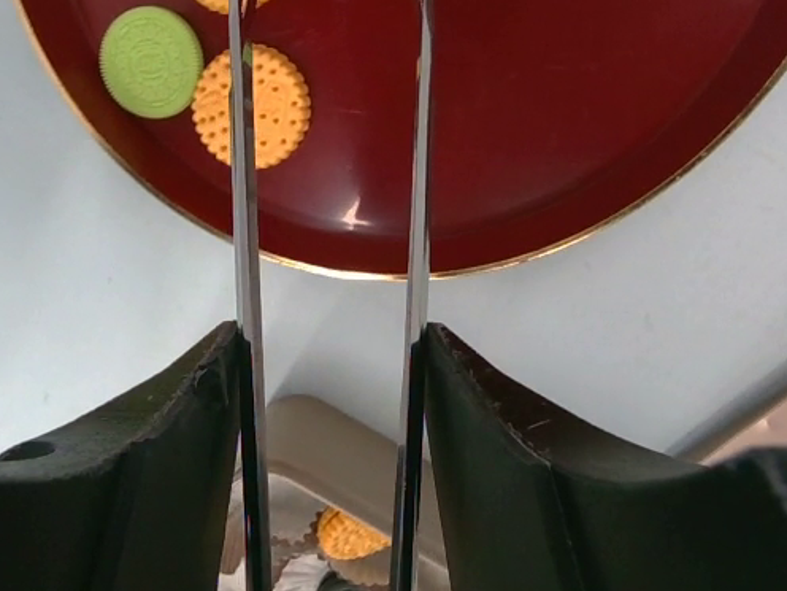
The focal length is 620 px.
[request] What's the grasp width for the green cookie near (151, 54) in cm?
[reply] 4.4 centimetres
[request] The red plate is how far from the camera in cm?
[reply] 22.4 centimetres
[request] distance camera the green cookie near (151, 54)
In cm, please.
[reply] 25.1 centimetres
